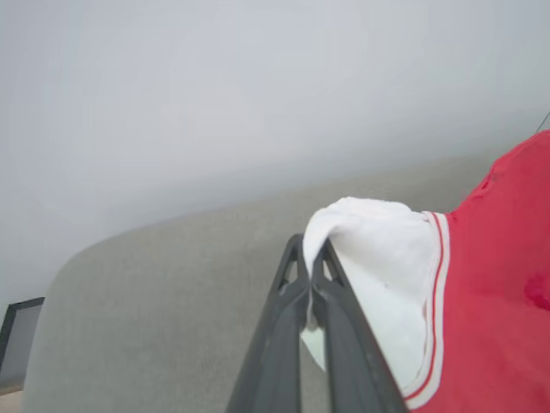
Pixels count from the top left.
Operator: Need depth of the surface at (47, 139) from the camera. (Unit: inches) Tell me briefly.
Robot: 18.3 in or so.
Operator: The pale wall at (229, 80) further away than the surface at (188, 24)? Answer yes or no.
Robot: yes
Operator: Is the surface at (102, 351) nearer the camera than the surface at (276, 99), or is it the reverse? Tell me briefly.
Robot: The surface at (102, 351), by the look of it.
